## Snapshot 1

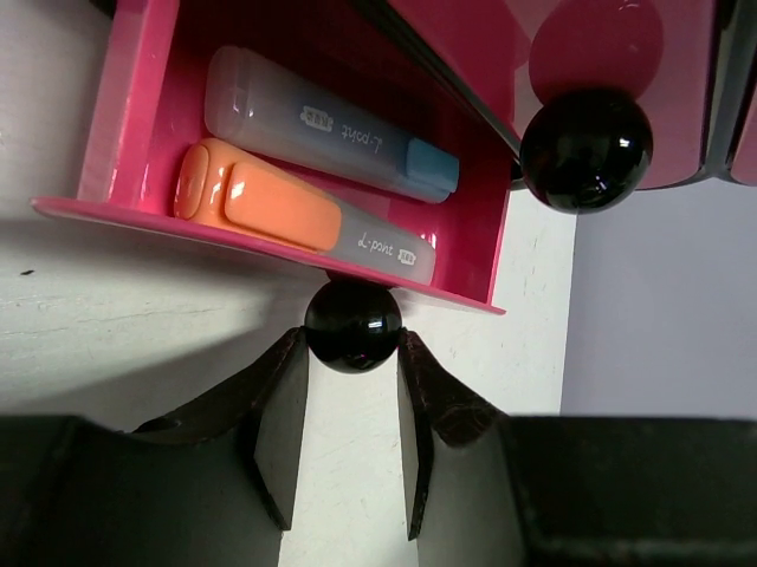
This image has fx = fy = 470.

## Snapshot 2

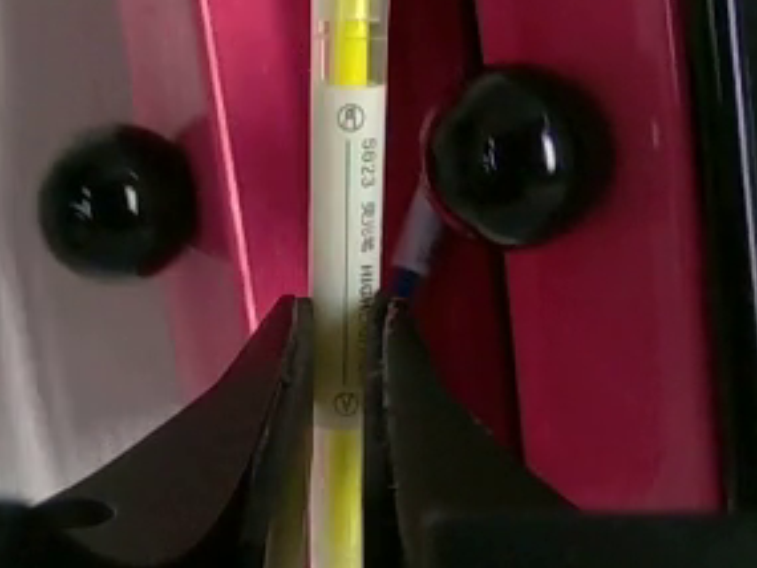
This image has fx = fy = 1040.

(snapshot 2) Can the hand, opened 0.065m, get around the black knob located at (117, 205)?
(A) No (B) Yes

(B)

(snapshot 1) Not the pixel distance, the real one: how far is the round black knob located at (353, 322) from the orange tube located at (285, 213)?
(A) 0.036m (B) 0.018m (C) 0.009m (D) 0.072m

(A)

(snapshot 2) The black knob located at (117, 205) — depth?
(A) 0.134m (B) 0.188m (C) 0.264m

(B)

